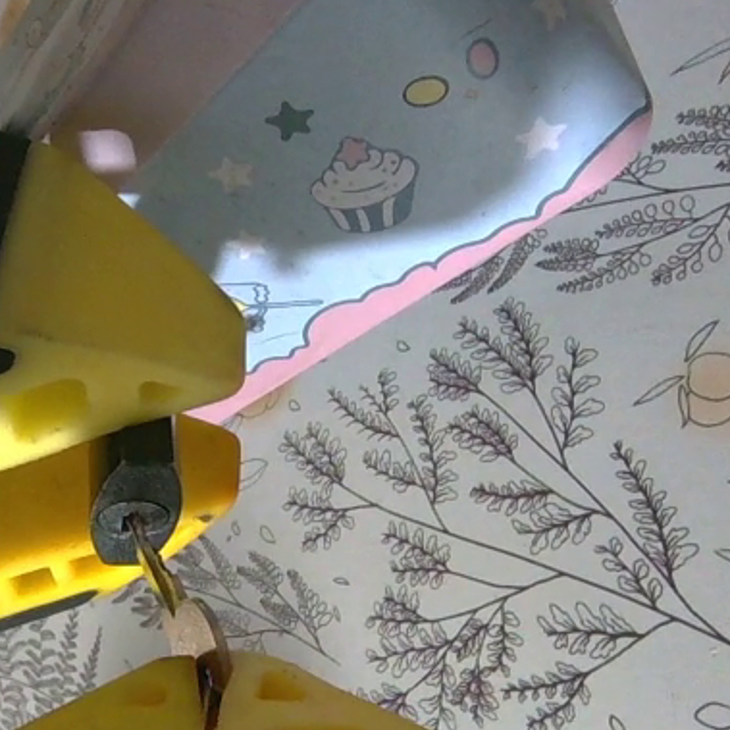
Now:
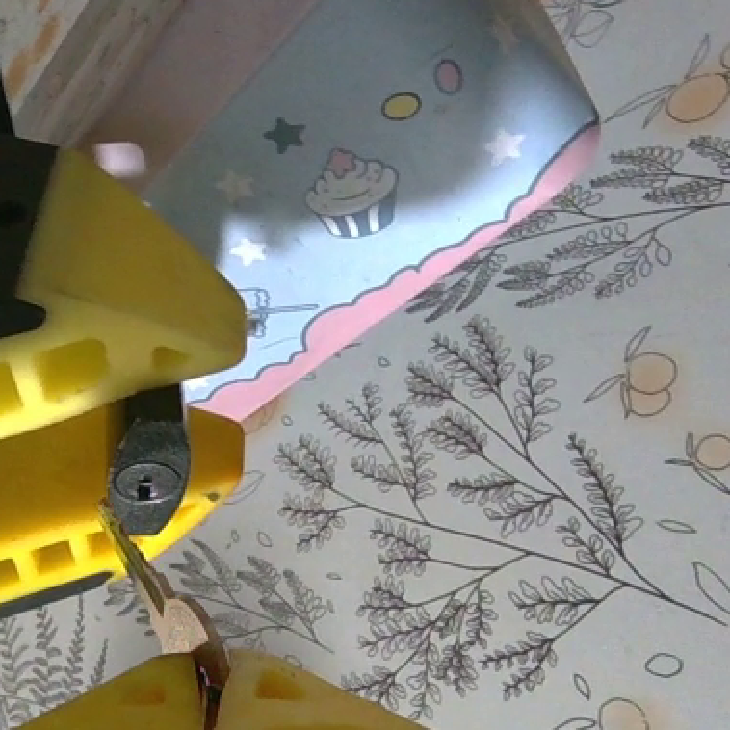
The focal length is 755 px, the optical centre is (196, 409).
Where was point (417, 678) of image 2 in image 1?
[430, 702]
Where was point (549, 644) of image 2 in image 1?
[582, 678]
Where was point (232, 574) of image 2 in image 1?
[231, 570]
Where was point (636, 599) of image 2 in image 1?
[687, 638]
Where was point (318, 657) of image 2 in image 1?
[323, 667]
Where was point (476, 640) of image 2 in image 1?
[498, 666]
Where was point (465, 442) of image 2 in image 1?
[492, 442]
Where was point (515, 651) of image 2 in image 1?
[542, 683]
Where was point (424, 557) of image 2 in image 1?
[442, 568]
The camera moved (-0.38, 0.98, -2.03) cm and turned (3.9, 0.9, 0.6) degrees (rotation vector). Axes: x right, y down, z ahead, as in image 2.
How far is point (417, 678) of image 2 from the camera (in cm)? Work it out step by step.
Same point in image 1: (430, 702)
Lens distortion: small
Corrected for the turn = (430, 702) rotated by (-3.9, -0.9, -0.6) degrees = (427, 759)
Parallax in y = 759 − 678 = 81 px
Pixels from centre = 759 − 409 = 350 px
Depth = (focal length × move down − pixels from centre × move ahead) ÷ parallax = (755 × 0.98 − 350 × (-2.03)) ÷ 81 = (739.9 − (-710.5)) ÷ 81 = 1450.4 ÷ 81 = 17.9 cm
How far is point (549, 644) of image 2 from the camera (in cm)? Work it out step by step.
Same point in image 1: (582, 678)
Lens distortion: small
Corrected for the turn = (582, 678) rotated by (-3.9, -0.9, -0.6) degrees = (580, 731)
Parallax in y = 731 − 644 = 87 px
Pixels from centre = 731 − 409 = 322 px
Depth = (focal length × move down − pixels from centre × move ahead) ÷ parallax = (755 × 0.98 − 322 × (-2.03)) ÷ 87 = (739.9 − (-653.66)) ÷ 87 = 1393.56 ÷ 87 = 16.0 cm
